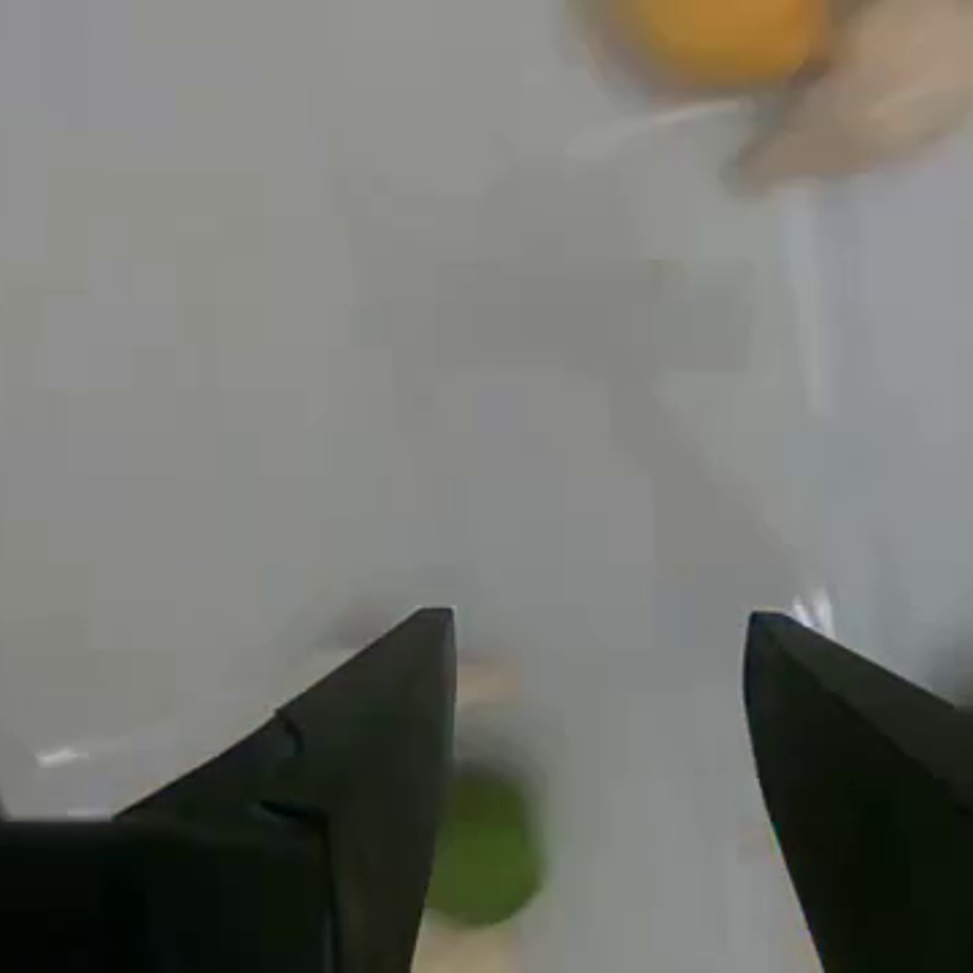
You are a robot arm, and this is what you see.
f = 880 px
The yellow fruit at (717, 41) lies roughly 152 mm from the fingertips.
